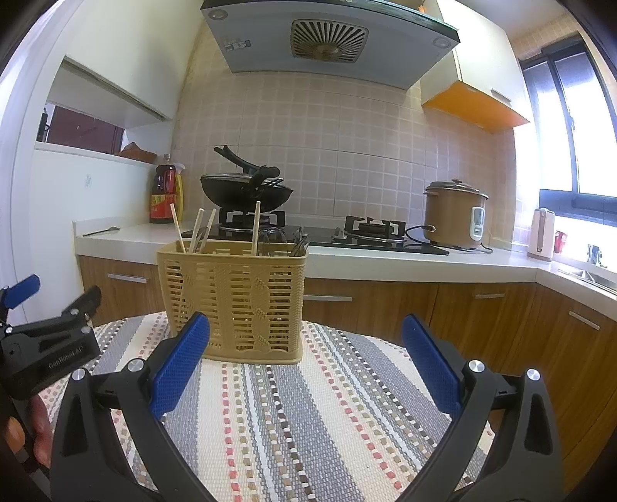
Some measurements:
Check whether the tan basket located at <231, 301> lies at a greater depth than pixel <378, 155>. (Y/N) N.
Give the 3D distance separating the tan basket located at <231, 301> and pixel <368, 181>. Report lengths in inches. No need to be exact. About 36 in.
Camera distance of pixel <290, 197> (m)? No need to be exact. About 1.02 m.
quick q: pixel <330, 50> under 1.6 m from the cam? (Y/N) Y.
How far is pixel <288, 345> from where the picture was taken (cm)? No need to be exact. About 28 cm.
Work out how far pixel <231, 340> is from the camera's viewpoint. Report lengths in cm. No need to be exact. About 27 cm.
